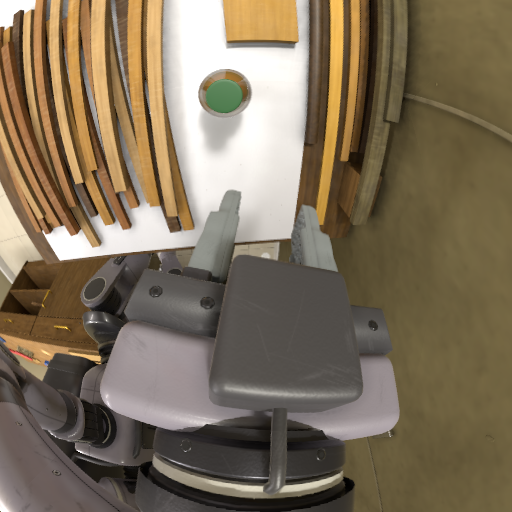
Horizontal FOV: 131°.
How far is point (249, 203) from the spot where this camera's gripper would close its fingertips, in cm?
28.2

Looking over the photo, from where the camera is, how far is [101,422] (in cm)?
31.9

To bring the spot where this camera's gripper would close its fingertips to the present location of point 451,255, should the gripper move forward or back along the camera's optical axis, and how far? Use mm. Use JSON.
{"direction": "forward", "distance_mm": 56}

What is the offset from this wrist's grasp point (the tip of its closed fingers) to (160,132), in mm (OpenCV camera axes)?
(-155, -160, 130)

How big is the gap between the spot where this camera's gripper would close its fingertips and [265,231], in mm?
326

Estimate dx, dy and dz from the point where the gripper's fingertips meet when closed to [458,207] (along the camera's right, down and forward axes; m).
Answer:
(0.242, -0.030, 0.035)

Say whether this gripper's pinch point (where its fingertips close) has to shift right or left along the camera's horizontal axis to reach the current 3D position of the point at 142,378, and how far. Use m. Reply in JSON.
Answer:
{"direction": "left", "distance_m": 0.038}

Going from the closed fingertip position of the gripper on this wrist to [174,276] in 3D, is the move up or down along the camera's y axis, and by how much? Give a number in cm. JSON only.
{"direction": "down", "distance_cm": 3.7}

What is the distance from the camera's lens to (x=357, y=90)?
0.901ft

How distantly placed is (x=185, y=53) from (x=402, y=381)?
2.126ft

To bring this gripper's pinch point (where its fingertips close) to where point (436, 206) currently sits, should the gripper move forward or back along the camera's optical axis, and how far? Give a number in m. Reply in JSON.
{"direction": "forward", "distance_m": 0.074}

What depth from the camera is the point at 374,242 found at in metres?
0.402

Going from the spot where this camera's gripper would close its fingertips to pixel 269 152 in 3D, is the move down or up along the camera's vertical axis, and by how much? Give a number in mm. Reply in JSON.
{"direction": "up", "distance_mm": 150}

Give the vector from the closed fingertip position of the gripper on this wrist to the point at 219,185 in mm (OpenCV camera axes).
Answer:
(-75, -100, 236)

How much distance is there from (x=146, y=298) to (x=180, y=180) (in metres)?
0.343

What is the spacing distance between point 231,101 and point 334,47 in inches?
9.74

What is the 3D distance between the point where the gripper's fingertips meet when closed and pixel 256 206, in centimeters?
28.6

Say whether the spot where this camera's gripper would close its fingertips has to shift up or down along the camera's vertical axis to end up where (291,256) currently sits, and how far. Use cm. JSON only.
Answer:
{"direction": "down", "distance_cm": 3.0}

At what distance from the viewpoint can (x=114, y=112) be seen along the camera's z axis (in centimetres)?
24.9

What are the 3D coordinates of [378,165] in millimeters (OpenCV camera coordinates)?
(201, -148, 308)
